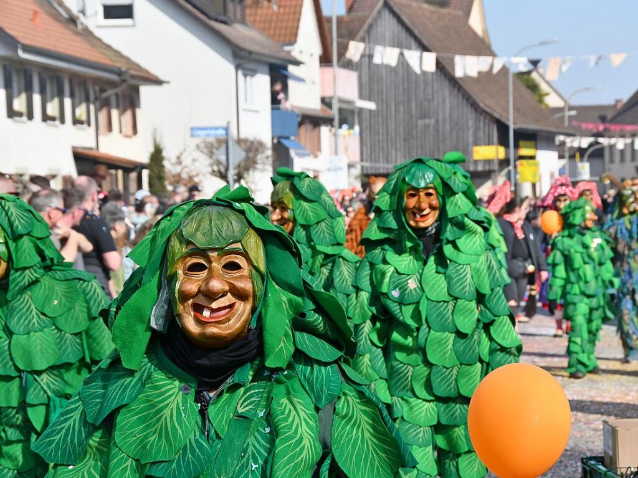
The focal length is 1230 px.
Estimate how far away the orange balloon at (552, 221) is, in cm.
1489.1
